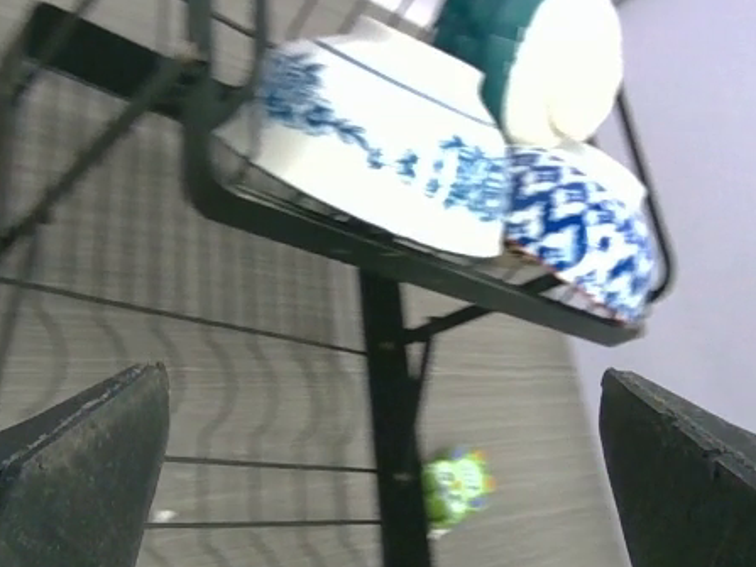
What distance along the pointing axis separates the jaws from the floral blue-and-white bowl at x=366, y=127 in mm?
around 106 millimetres

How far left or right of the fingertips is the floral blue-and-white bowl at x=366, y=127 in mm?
left: 6 millimetres

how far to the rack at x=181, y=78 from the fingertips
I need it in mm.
around 147 millimetres

